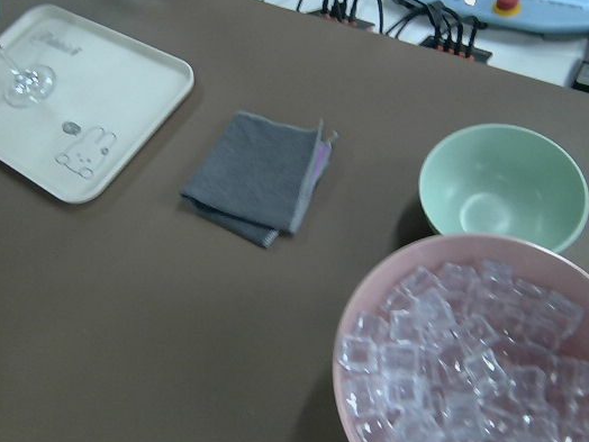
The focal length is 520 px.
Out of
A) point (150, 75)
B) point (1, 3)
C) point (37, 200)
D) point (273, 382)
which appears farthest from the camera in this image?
point (1, 3)

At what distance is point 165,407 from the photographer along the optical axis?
445 millimetres

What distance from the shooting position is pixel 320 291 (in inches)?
18.79

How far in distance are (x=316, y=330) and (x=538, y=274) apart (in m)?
0.19

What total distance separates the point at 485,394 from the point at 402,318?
7.6cm

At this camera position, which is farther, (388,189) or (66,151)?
(66,151)

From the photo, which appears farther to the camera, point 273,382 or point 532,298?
point 273,382

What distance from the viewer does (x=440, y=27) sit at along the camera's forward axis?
0.74 m

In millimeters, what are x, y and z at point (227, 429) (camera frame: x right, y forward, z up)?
(-55, 432, -172)

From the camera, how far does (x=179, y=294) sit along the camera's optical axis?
19.39 inches

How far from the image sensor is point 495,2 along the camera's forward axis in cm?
76.5

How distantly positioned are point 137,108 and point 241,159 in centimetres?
15.7

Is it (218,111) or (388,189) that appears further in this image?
(218,111)

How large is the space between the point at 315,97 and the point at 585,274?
33.2cm

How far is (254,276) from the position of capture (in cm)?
49.2

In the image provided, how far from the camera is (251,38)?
0.64 m

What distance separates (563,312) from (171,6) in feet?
1.92

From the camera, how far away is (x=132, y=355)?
470mm

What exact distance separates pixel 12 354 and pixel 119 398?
0.12m

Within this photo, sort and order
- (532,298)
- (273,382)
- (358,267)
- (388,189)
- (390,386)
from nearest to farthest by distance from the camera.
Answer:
(390,386)
(532,298)
(273,382)
(358,267)
(388,189)

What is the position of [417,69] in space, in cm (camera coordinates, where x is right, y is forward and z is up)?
(13.9, 58.5, 17.1)

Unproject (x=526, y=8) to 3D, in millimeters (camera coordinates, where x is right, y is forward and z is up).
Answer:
(337, 754, 309)

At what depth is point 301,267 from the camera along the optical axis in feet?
1.61
